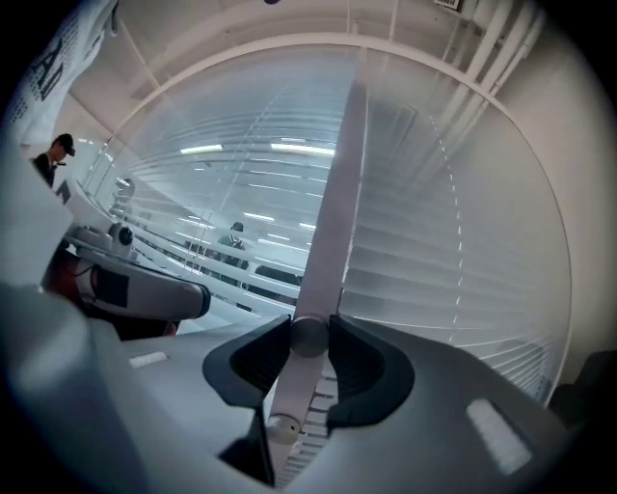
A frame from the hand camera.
In this picture, how far from the camera is the wand at (327, 213)? 0.117m
i need the depth for the point at (367, 192) 0.159m
Let me know the depth of the point at (310, 137). 0.201m
What's the camera's distance to the point at (428, 223)? 0.147m
How big is the depth gap between the point at (205, 252) and the point at (396, 247)? 0.030m
does the camera sit more than 0.3m from the point at (412, 160)
Return a boolean. False
What depth would a depth sensor at the camera report for the point at (381, 152)? 0.173m
how far apart the wand at (327, 213) and the point at (205, 252) 0.170m
